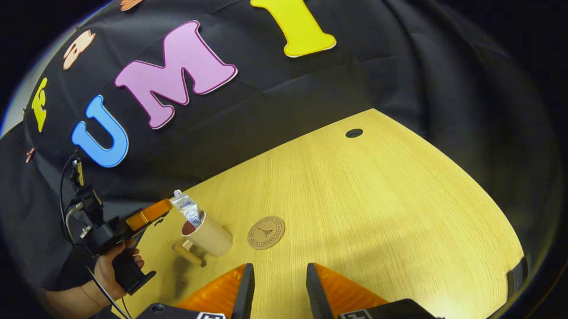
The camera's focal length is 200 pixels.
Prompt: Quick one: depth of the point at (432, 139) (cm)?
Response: The point at (432, 139) has a depth from the camera of 54 cm.

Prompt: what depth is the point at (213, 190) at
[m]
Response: The distance between the lens and the point at (213, 190) is 0.67 m.

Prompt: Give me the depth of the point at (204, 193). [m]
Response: The z-distance from the camera to the point at (204, 193) is 0.69 m.

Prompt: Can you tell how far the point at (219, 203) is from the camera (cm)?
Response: The point at (219, 203) appears at a camera distance of 57 cm.

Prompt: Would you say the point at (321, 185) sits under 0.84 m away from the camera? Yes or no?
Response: yes

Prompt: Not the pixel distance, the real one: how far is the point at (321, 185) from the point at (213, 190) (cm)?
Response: Taking depth into account, the point at (321, 185) and the point at (213, 190) are 44 cm apart.

